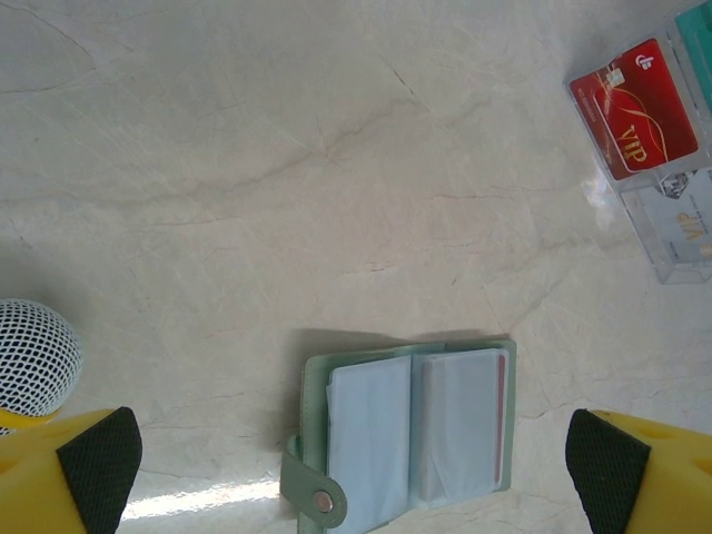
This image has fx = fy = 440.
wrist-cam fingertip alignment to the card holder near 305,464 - 22 mm to the left, 104 mm down
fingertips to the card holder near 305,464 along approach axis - 79 mm
